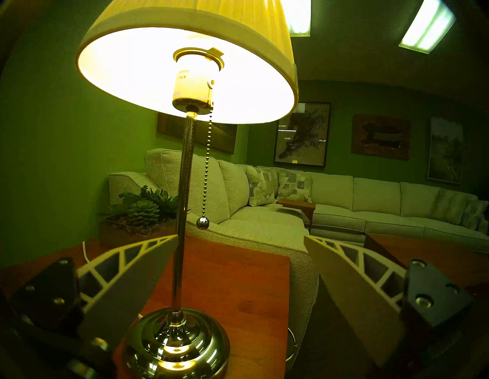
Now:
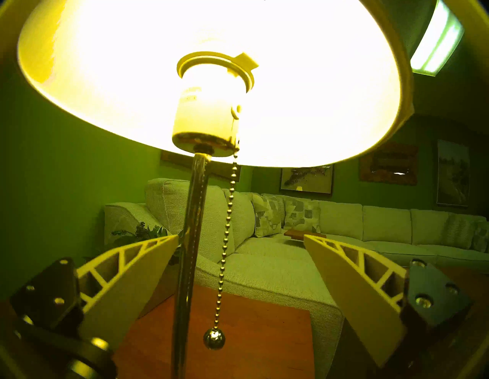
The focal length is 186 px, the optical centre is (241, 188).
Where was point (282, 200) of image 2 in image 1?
[276, 172]
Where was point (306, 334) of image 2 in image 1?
[284, 272]
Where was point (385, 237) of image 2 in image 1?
[374, 209]
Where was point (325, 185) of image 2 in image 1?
[319, 157]
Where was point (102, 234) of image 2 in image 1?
[107, 200]
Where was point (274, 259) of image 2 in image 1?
[265, 223]
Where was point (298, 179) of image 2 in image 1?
[292, 151]
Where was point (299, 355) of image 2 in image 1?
[277, 287]
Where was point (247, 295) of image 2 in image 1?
[237, 245]
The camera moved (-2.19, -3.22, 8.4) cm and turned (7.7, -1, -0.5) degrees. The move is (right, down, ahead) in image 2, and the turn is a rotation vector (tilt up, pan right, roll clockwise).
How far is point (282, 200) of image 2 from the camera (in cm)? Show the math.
In image 1: (276, 172)
Lens distortion: small
Without the rotation = (276, 172) rotated by (-7.7, 1, 0.5) degrees = (279, 197)
Disparity in x = 279 − 282 = -3 px, too small to triangulate
Estimated depth ≈ 241.3 cm
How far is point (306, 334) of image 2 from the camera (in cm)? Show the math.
In image 1: (284, 272)
Lens distortion: too large to triangulate
Estimated depth ≈ 36.7 cm
